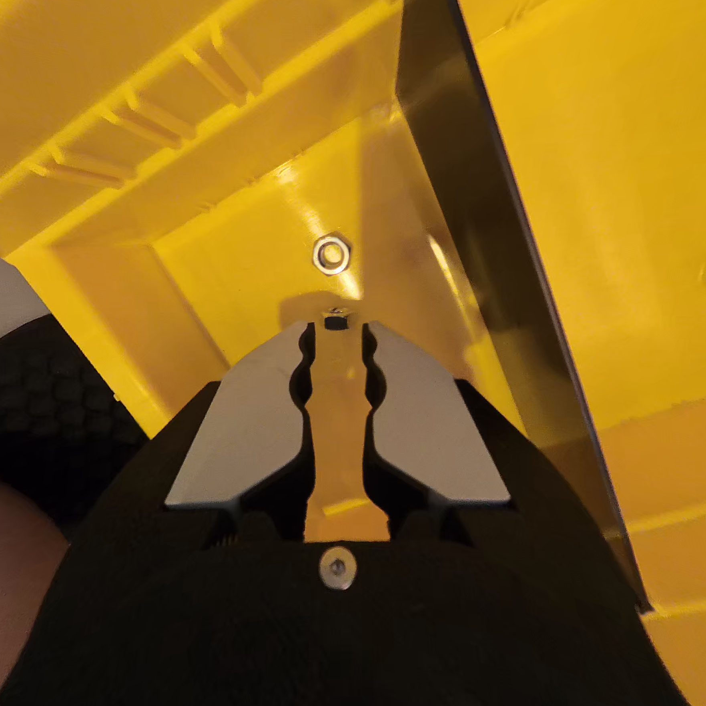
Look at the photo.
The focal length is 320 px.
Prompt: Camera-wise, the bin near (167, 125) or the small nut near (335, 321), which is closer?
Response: bin

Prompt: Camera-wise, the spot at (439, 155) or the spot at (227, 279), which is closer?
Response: spot at (439, 155)

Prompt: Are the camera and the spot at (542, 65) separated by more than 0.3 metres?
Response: No.

